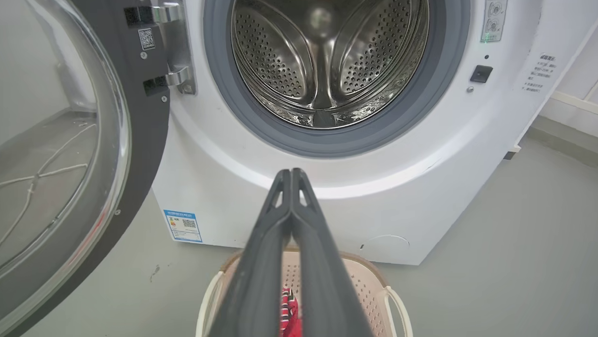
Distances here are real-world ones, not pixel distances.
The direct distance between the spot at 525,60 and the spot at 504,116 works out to 7.8 cm.
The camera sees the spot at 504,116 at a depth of 32.8 cm.
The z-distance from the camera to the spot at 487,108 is 33.3 cm.
